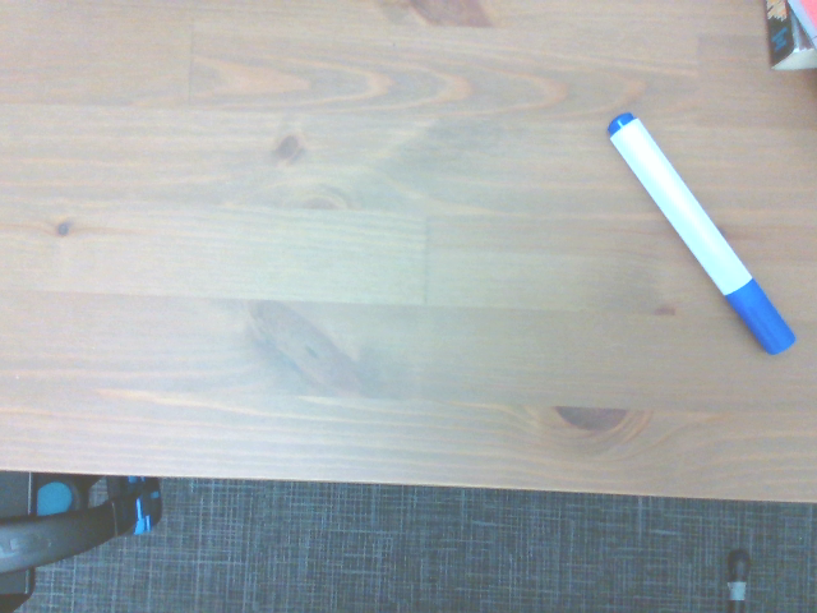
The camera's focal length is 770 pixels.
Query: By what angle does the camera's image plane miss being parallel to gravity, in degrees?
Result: 88
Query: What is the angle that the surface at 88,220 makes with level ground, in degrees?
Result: 0
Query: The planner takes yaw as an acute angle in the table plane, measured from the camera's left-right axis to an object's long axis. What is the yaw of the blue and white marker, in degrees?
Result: 55
